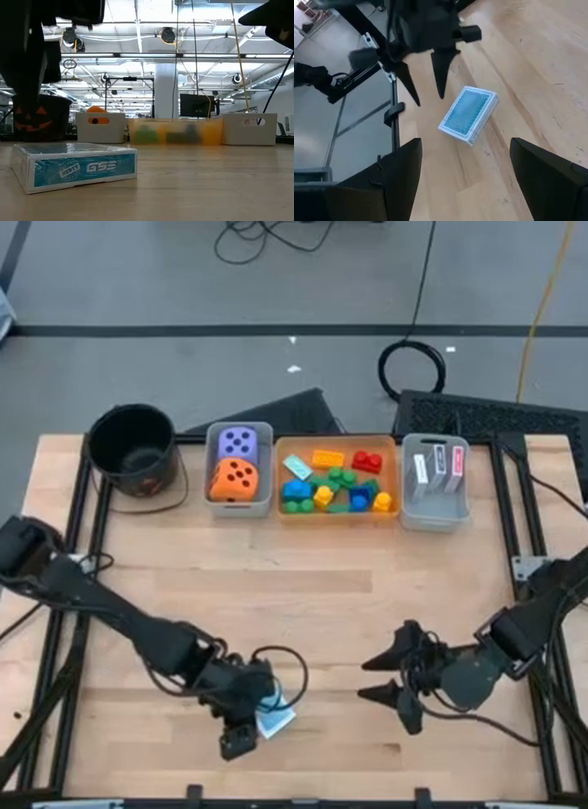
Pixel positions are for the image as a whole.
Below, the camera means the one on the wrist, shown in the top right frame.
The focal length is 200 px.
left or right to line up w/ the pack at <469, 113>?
right
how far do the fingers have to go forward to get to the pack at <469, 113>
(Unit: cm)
19.4 centimetres
